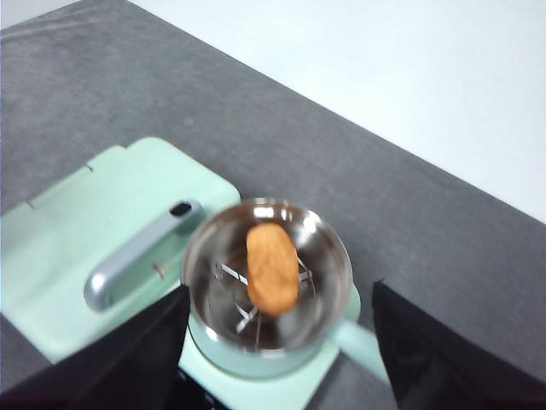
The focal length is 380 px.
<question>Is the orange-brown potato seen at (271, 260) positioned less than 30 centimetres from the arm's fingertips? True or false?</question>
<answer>true</answer>
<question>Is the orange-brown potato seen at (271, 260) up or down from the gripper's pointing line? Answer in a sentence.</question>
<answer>To aim directly at the orange-brown potato seen at (271, 260), the end effector must shift, in its own frame, down.</answer>
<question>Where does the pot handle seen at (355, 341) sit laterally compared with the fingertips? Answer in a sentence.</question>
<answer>To line the gripper up with the pot handle seen at (355, 341), it needs to move 2.6 inches right.</answer>
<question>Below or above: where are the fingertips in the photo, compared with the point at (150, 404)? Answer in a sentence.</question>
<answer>In the photo, the fingertips are above the point at (150, 404).</answer>
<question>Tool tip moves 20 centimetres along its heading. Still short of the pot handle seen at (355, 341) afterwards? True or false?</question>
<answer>false</answer>
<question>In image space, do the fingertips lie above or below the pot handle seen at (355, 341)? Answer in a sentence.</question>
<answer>In the picture, the fingertips are above the pot handle seen at (355, 341).</answer>
